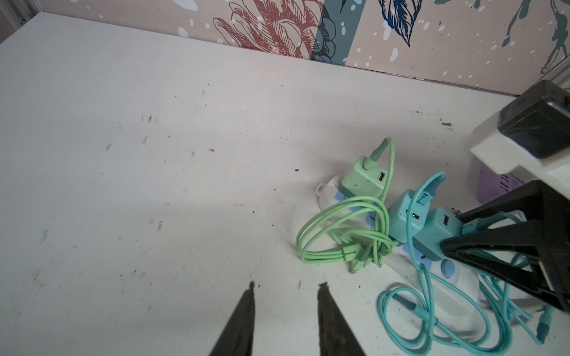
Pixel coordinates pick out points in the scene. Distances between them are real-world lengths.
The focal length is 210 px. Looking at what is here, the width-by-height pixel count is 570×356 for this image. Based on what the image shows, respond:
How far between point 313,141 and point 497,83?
24.55 inches

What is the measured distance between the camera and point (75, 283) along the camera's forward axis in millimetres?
188

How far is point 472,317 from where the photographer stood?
24.1cm

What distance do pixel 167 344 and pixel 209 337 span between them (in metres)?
0.033

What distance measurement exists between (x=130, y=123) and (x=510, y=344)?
1.615ft

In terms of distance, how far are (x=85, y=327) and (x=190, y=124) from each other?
0.753ft

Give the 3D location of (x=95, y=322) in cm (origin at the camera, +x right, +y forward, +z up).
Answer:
(-15.7, 17.8, -11.2)

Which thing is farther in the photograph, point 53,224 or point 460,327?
point 460,327

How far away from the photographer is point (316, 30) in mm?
461

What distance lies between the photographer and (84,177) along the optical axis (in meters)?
0.237

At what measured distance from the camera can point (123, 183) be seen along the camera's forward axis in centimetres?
24.3

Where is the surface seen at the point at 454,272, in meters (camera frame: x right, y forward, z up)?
(0.181, 0.228, -0.095)

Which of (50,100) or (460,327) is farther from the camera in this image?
(50,100)

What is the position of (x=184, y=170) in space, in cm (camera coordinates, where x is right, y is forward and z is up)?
(-12.6, 26.6, 0.9)

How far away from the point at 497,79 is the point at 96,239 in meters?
0.899

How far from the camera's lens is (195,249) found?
8.74 inches

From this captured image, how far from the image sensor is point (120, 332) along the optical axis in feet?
0.583

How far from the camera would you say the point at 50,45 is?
0.332m

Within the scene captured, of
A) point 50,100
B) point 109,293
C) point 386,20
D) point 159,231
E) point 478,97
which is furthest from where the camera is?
point 478,97

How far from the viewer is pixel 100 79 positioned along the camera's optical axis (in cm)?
31.7

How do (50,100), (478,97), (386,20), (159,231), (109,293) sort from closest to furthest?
(109,293) < (159,231) < (50,100) < (386,20) < (478,97)

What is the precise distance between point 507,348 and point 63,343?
39.9 cm

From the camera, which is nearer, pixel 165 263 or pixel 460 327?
pixel 165 263
